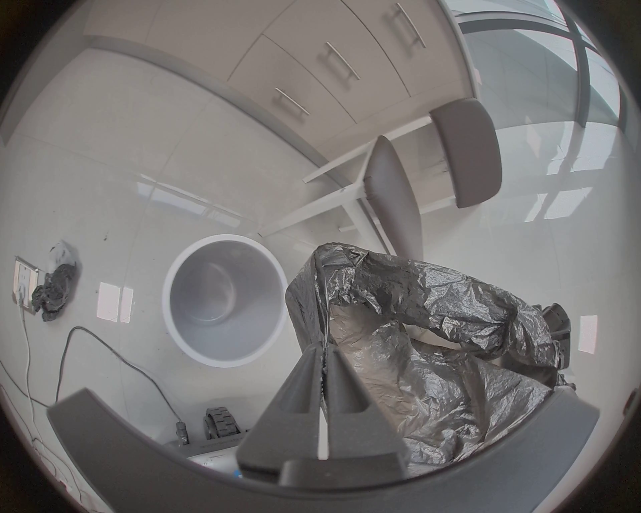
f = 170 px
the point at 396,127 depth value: 533mm
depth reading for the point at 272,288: 372mm
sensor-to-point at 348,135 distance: 612mm
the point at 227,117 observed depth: 502mm
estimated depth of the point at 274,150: 666mm
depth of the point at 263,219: 610mm
